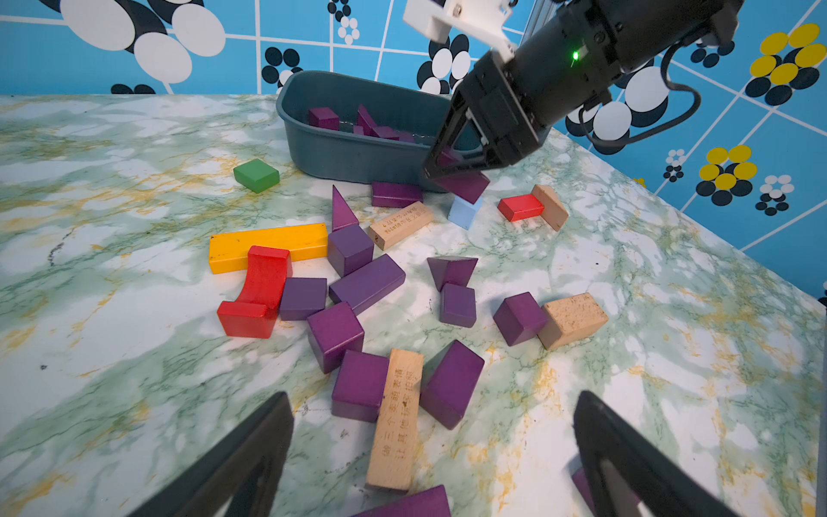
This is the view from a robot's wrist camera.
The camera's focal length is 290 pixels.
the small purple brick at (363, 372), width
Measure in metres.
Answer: 0.030 metres.
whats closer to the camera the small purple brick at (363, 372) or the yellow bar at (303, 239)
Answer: The small purple brick.
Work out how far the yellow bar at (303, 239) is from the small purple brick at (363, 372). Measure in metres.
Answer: 0.132 metres.
